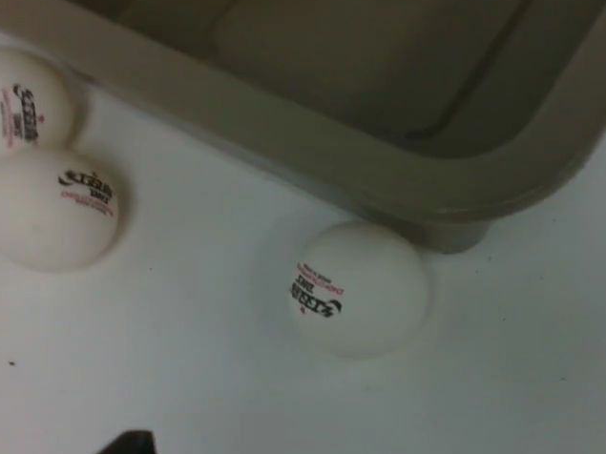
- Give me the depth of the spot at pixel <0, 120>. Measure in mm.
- 283 mm from the camera.
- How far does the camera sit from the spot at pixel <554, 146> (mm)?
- I'd say 180 mm.
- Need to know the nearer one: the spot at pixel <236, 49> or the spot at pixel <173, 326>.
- Pretty sure it's the spot at pixel <173, 326>.
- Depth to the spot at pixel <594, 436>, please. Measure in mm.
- It's 234 mm away.
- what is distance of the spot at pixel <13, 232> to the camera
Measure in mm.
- It's 259 mm away.
